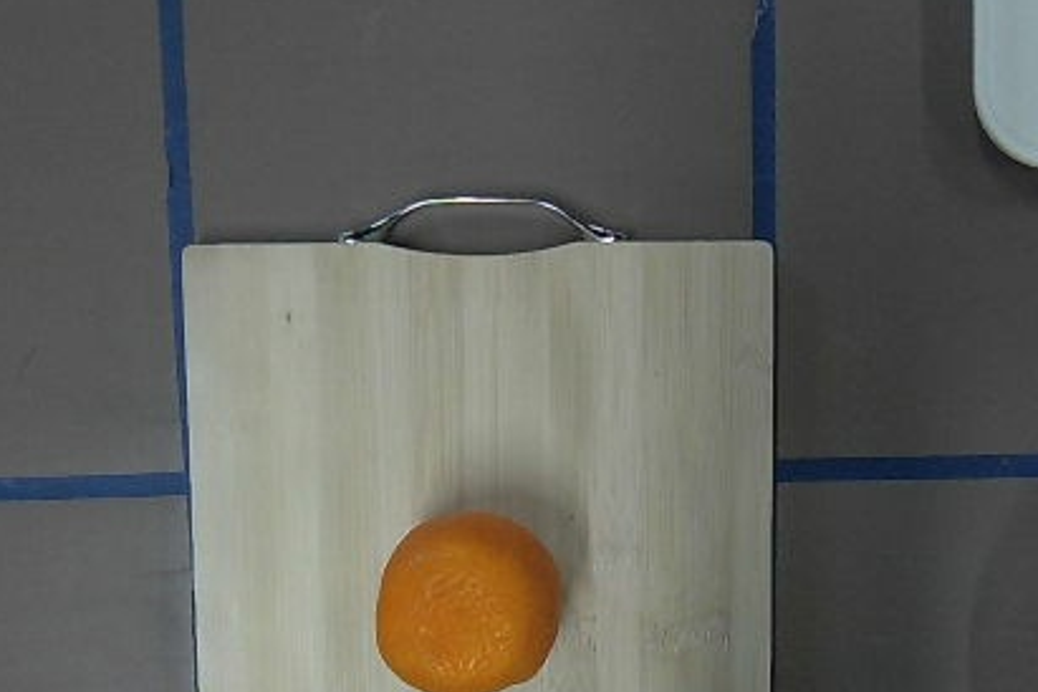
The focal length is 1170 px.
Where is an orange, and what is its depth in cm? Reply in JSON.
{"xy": [468, 609], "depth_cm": 43.3}
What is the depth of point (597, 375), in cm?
47.7
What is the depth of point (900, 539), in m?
0.495
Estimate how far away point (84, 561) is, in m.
0.499
